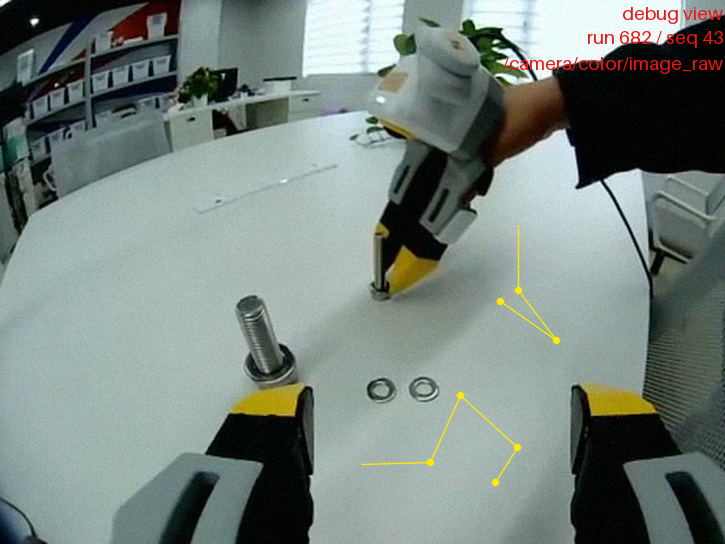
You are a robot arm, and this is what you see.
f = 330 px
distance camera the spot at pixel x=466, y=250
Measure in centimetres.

36.2 cm.

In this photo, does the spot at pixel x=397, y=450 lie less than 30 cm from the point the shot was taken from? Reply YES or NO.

YES.

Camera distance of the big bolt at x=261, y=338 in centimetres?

19.5 cm.

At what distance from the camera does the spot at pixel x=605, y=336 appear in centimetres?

22.9 cm.

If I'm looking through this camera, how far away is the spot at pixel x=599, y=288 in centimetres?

28.8 cm.

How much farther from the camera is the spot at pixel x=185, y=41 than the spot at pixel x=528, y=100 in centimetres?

354.5 cm.

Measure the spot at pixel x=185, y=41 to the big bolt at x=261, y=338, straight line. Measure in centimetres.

579.2 cm.

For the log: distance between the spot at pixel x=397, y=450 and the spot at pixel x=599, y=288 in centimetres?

27.3 cm.

